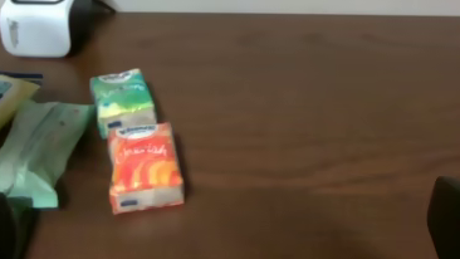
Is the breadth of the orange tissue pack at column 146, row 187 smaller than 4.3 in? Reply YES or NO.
YES
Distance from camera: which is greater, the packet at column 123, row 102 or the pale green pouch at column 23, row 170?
The packet
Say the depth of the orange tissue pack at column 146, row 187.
287 mm
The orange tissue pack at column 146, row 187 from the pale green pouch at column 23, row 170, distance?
90 mm
